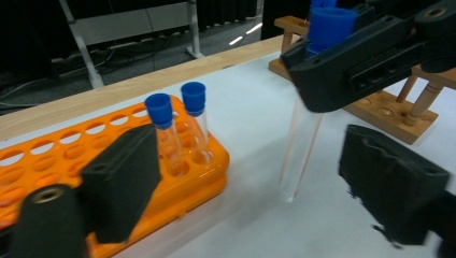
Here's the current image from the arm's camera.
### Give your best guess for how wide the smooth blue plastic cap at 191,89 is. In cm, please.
1.4cm.

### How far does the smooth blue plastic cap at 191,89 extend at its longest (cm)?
2.2cm.

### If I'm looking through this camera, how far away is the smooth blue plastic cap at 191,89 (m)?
0.153m.

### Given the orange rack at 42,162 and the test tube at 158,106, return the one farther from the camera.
The orange rack.

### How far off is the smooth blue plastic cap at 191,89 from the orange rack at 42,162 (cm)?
14.8cm.

